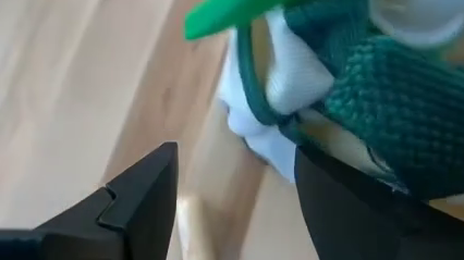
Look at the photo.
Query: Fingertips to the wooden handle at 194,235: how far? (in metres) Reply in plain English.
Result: Estimated at 0.10 m.
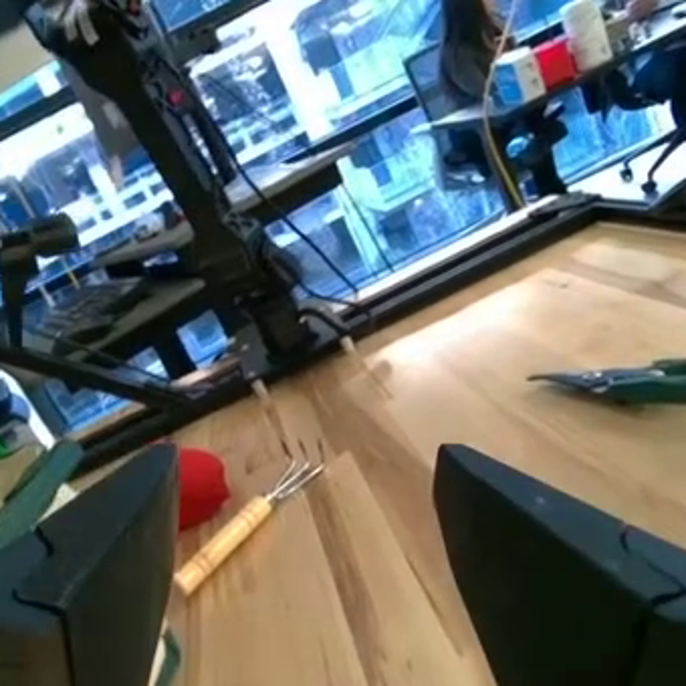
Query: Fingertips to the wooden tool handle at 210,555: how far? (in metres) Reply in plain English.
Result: Estimated at 0.36 m.
